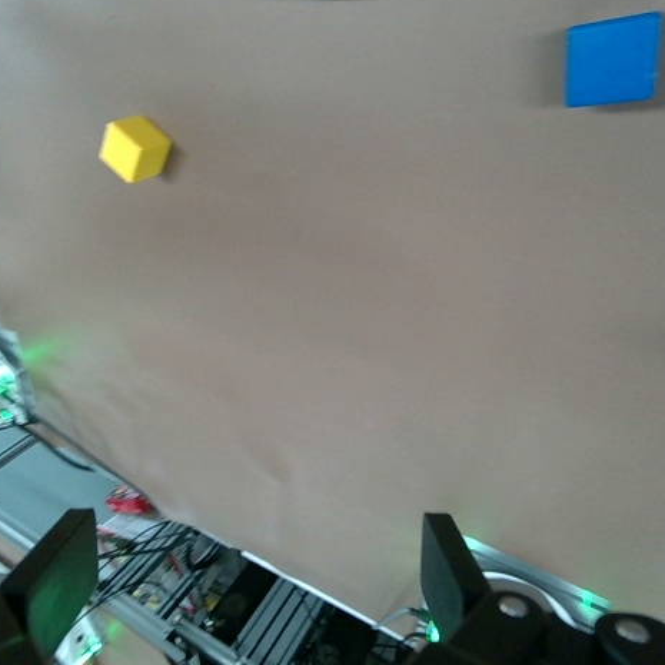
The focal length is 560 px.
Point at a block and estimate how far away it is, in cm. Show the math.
Position in the image: (611, 56)
Edge pixels: (611, 20), (617, 102)
Size in the image = √((617 - 611)² + (102 - 20)²) = 82 px
Real size ≈ 4.9 cm
Depth = focal length × real size / size in the image = 560 × 4.9 / 82 = 33.5 cm
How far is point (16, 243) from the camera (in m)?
0.900
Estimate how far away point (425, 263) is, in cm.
53.4
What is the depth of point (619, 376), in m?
0.483
